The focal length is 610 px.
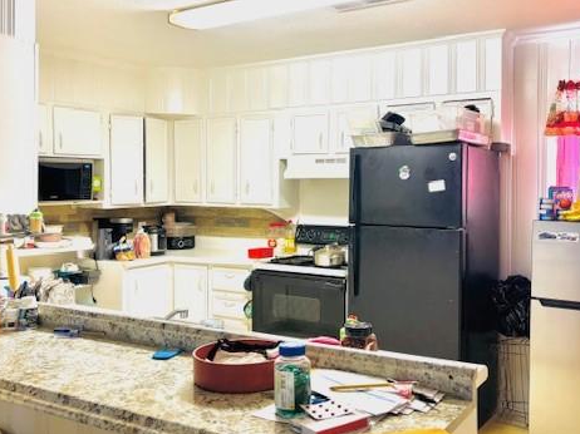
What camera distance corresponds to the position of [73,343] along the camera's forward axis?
2.15m

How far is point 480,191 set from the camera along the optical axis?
3.61 metres

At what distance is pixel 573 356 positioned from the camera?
3333 mm

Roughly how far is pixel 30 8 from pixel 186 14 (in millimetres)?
870

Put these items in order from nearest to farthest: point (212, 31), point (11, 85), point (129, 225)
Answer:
point (11, 85)
point (212, 31)
point (129, 225)

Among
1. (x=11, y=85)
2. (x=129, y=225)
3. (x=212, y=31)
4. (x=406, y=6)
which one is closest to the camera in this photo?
(x=11, y=85)

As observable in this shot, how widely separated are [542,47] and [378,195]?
1456 millimetres

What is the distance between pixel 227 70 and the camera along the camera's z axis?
16.3 feet

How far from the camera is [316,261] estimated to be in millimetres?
4287

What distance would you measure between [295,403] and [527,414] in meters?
2.92

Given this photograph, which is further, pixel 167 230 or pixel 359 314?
pixel 167 230

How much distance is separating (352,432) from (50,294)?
1.70 meters

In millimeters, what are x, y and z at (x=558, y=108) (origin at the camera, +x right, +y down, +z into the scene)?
(1652, -670, 3746)

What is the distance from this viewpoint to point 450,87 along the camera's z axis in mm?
3918

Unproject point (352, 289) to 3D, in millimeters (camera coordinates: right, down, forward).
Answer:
(384, 444, 3793)

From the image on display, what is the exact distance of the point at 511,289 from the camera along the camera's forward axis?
3806mm

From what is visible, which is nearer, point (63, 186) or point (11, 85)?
point (11, 85)

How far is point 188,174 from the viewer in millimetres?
5241

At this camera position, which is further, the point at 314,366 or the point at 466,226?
the point at 466,226

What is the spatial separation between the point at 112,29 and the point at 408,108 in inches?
77.5

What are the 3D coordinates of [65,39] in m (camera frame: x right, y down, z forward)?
(-1.50, -1.19, 4.09)

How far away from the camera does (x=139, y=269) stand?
4.75 meters

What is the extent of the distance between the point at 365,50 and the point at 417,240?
1.48 metres
